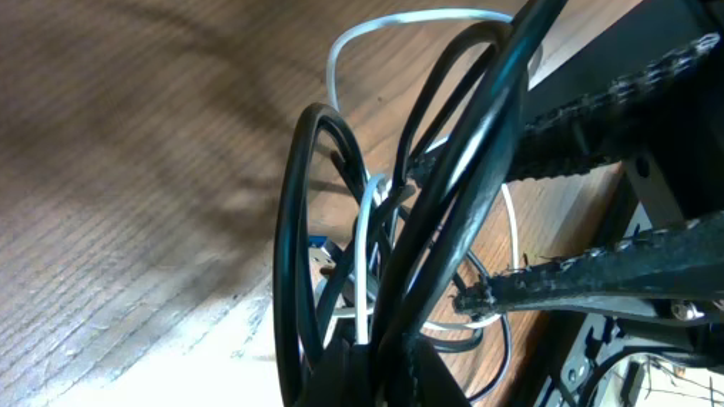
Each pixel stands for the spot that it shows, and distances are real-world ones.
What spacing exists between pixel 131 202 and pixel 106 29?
0.066m

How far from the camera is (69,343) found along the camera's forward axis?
172mm

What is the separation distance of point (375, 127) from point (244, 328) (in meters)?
0.124

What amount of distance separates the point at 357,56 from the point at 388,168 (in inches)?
2.49

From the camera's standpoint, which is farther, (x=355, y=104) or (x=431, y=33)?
(x=431, y=33)

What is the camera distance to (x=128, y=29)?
0.182 meters

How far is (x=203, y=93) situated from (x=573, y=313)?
0.298 meters

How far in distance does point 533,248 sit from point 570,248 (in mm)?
53

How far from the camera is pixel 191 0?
196 millimetres

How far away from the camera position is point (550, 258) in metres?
0.358

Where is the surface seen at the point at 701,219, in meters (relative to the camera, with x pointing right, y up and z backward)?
(0.073, -0.004, -0.095)

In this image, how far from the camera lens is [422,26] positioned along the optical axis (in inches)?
10.85

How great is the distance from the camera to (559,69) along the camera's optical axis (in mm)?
116

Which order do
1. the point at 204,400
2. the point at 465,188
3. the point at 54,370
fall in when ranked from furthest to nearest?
the point at 204,400, the point at 54,370, the point at 465,188

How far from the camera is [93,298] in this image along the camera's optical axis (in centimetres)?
17.6

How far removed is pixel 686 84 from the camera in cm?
11.6

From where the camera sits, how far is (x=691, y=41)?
0.104 metres

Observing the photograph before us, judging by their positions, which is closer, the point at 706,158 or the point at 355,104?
the point at 706,158

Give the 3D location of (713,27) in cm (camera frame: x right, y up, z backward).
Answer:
(8.2, 4.1, -10.4)

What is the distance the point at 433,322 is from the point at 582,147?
15.9 cm

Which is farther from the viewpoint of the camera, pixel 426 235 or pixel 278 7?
pixel 278 7

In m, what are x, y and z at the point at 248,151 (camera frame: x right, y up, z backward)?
(-0.051, 0.024, -0.212)

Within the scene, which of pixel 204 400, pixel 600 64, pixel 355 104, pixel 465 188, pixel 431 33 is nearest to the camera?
pixel 465 188
